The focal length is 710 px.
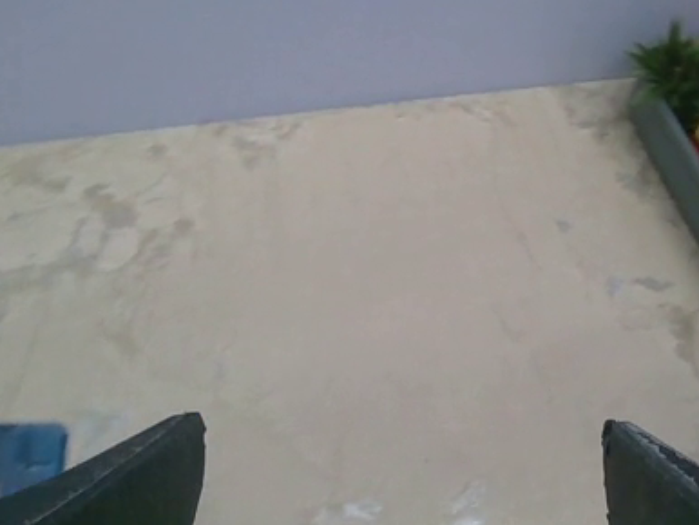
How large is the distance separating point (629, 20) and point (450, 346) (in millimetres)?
429

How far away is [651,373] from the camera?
21.59 inches

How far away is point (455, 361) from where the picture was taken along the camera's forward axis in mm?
525

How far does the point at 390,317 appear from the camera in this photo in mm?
540

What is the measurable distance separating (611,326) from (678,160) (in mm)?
198

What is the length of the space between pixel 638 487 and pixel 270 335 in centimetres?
41.3

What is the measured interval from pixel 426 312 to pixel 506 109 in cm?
27.6

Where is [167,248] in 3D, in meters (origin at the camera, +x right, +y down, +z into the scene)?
(-0.133, -0.009, 0.545)

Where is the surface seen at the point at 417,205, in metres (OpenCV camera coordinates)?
(0.060, -0.049, 0.616)

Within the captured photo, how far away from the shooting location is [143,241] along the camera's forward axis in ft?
1.789

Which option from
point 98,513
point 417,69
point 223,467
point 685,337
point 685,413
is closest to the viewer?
point 98,513

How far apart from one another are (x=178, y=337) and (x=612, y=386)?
0.330 m

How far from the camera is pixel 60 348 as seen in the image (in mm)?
483

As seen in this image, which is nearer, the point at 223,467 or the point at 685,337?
the point at 223,467

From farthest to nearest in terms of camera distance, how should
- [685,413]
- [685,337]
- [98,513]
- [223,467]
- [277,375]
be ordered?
[685,337]
[685,413]
[277,375]
[223,467]
[98,513]

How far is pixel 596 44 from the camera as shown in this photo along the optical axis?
0.735 metres

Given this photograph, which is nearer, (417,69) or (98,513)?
(98,513)

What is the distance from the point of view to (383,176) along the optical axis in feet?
2.062

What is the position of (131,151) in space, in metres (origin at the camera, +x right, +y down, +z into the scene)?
(-0.172, -0.088, 0.597)

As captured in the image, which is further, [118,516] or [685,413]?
[685,413]

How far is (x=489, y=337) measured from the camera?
0.544 meters

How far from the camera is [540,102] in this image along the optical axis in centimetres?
73.5

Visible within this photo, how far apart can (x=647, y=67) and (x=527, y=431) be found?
1.302 feet
